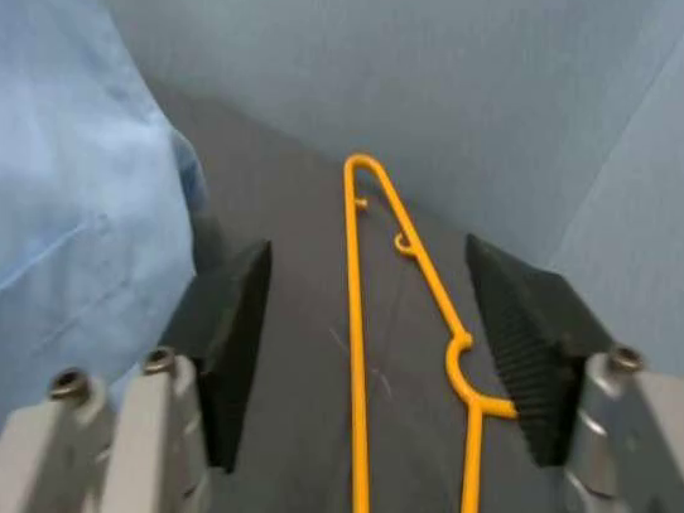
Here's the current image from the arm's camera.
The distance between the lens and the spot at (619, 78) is 39.8 centimetres.
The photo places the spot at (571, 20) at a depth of 39.5 centimetres.
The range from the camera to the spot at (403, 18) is 44.0 centimetres.
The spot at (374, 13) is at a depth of 44.5 centimetres.
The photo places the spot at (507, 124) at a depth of 45.3 centimetres.
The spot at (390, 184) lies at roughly 49.4 centimetres from the camera.
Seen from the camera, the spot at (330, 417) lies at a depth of 30.5 centimetres.
